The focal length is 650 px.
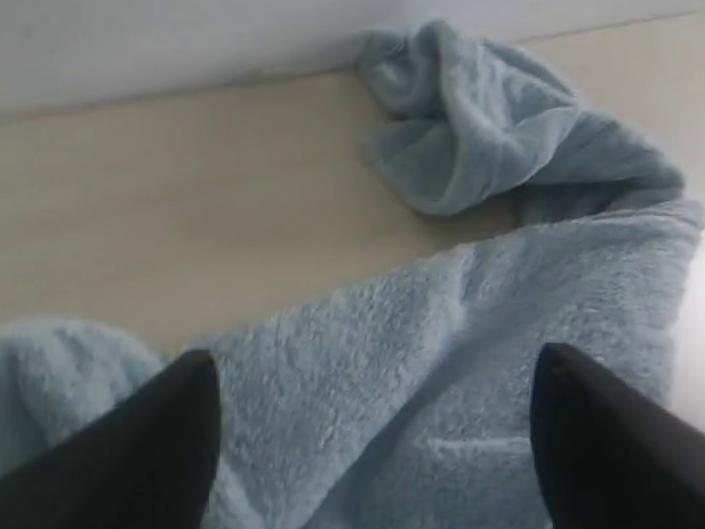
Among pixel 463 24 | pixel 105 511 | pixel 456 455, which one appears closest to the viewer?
pixel 105 511

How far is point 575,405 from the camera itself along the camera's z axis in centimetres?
9.7

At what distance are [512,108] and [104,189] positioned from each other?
202 mm

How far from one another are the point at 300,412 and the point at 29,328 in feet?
0.32

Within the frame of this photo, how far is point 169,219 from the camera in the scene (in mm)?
282

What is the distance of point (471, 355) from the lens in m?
0.28

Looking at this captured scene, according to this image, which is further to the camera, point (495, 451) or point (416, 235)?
point (416, 235)

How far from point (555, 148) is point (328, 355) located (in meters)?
0.16

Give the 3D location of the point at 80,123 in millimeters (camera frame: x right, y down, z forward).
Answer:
(-119, -62, 293)

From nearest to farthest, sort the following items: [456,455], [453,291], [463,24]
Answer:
[456,455], [453,291], [463,24]

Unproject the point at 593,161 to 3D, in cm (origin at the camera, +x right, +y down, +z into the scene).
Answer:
(12.9, -5.5, 34.7)

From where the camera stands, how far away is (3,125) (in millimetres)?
277

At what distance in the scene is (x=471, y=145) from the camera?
0.30 meters

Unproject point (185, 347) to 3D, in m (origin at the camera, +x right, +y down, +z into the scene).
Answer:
(-0.062, 0.031, 0.250)

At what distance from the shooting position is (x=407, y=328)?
27.5 cm

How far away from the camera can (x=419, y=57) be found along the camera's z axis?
1.172 ft

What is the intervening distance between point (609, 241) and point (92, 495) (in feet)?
0.97

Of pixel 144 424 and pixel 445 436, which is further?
pixel 445 436

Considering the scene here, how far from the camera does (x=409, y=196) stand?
33.8cm

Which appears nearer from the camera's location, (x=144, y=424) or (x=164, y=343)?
(x=144, y=424)

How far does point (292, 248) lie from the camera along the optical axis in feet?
0.98

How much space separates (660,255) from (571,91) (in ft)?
0.44

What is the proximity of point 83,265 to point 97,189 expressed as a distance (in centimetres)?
3.8
